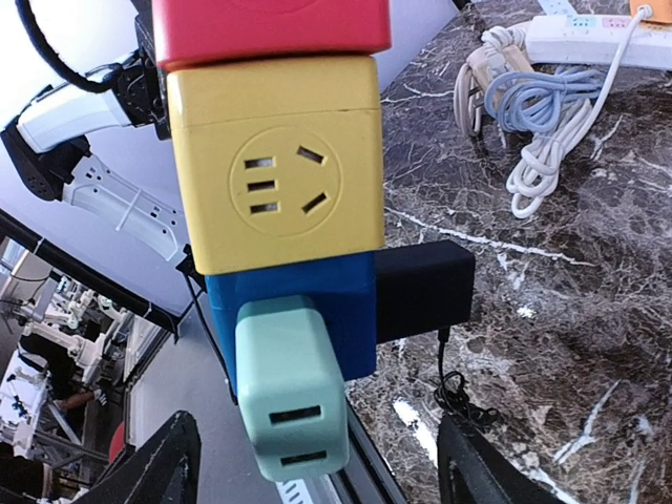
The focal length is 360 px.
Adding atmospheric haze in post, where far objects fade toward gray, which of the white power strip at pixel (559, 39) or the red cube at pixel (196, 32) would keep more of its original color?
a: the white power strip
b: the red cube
b
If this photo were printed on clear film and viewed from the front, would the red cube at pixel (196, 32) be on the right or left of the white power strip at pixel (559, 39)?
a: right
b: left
b
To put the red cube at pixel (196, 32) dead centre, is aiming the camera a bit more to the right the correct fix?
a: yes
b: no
b
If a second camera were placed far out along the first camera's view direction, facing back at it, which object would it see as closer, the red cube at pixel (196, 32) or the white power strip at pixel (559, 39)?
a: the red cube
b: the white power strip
b
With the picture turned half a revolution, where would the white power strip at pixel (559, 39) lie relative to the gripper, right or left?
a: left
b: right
a
